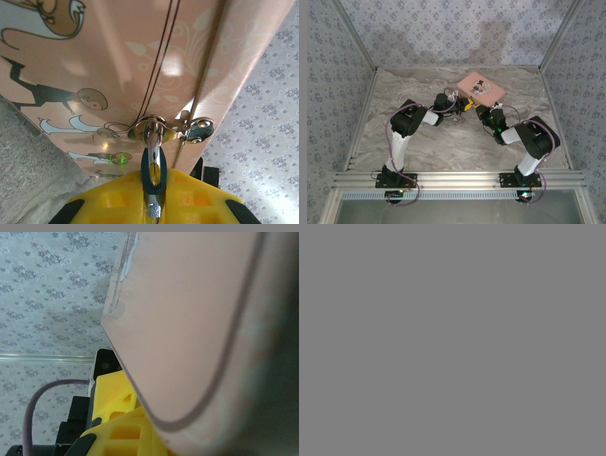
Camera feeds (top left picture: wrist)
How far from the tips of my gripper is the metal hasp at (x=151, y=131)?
approx. 28 millimetres

